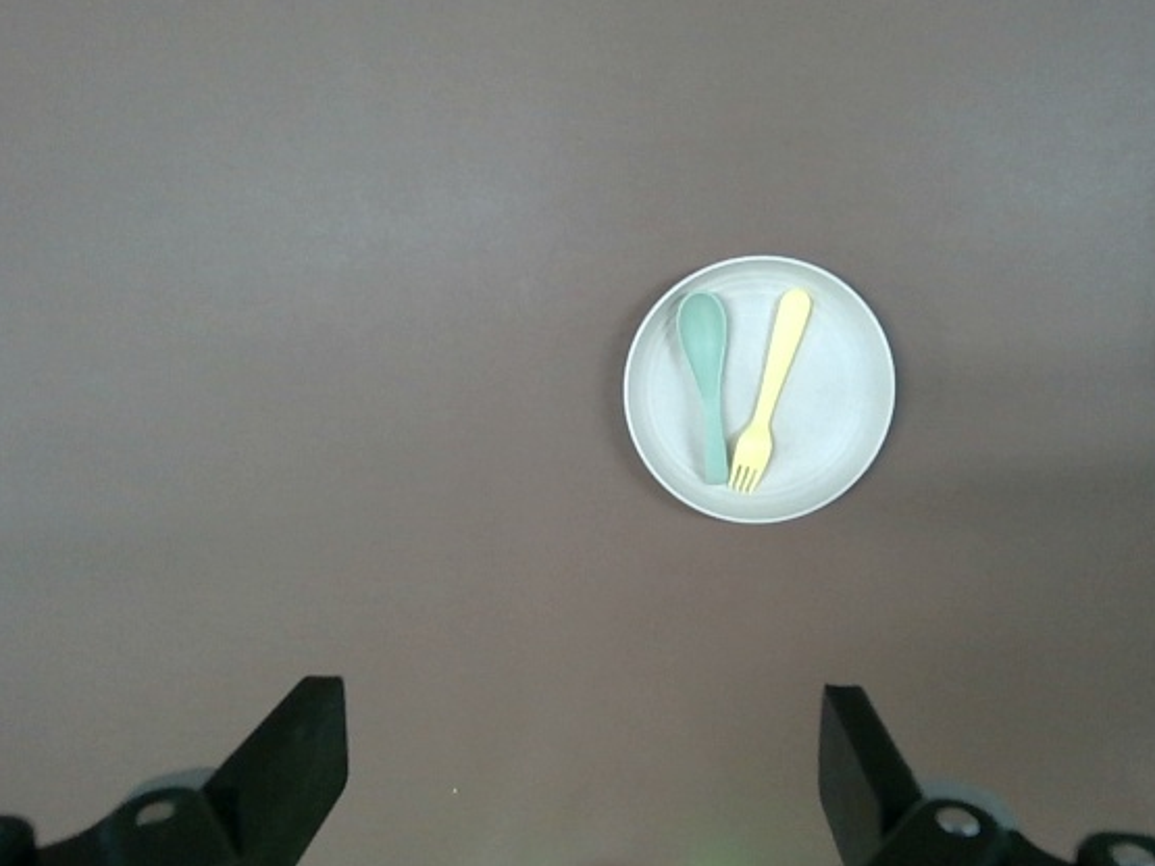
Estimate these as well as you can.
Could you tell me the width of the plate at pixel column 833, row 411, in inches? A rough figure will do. 8 in.
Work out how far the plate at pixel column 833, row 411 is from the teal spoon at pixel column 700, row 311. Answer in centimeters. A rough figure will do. 13 cm.
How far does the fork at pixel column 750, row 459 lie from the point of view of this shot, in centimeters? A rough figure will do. 62 cm.
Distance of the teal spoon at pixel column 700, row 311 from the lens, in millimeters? 596 mm.
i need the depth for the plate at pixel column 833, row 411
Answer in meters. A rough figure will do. 0.62 m.
